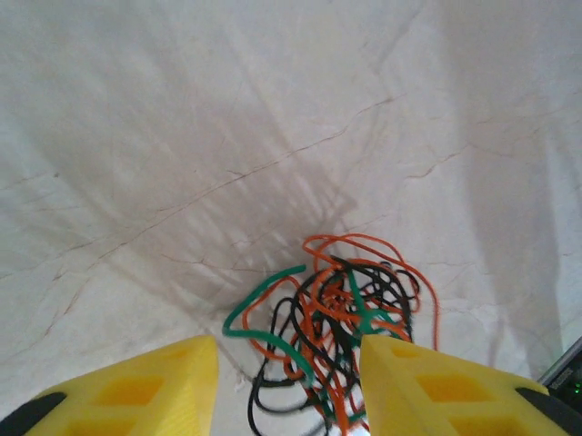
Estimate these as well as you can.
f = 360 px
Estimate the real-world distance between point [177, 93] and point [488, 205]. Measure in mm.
232 mm
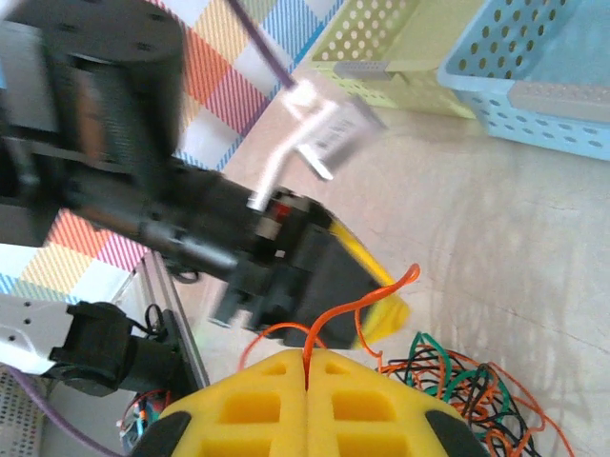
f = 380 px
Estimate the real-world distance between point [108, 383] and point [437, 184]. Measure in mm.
393 mm
